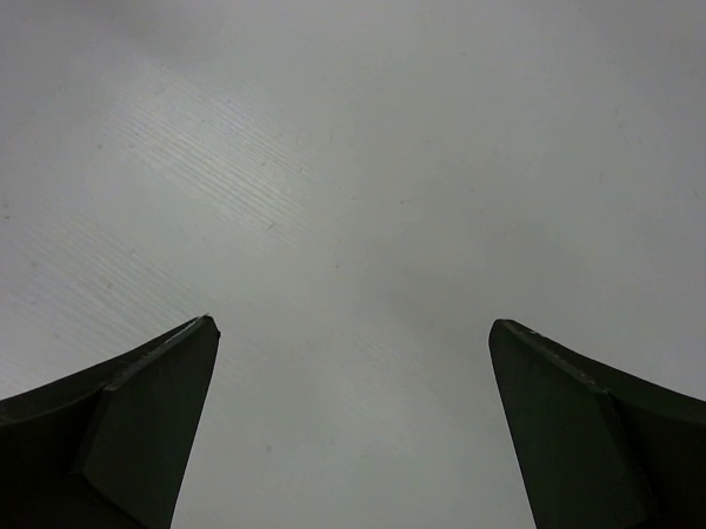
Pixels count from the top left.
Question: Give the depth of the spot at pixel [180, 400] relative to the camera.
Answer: 121 millimetres

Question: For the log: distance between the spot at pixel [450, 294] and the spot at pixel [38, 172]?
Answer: 293 millimetres

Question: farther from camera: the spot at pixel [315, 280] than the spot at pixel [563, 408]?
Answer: Yes

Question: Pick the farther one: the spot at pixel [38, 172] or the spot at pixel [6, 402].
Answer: The spot at pixel [38, 172]

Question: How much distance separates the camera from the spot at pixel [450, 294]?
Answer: 340 millimetres

